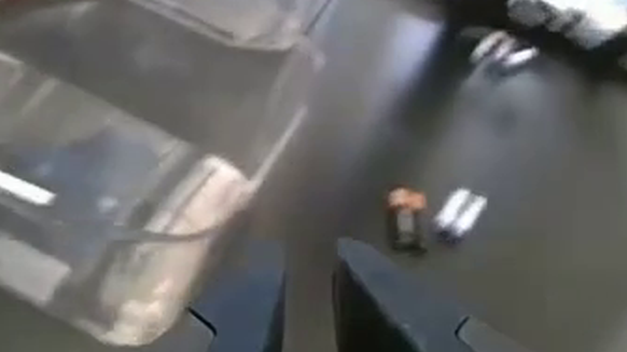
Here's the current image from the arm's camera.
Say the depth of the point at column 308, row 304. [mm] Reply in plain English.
The z-distance from the camera to the point at column 308, row 304 is 353 mm.

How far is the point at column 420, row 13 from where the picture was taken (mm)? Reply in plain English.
The range from the camera to the point at column 420, row 13 is 660 mm.

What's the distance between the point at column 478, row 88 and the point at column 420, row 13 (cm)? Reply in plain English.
The distance of the point at column 478, row 88 from the point at column 420, row 13 is about 12 cm.

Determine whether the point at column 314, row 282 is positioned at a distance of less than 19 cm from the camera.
No.

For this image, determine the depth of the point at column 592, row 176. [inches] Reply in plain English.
Along the camera's viewing axis, the point at column 592, row 176 is 21 in out.

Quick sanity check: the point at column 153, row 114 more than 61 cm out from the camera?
No.

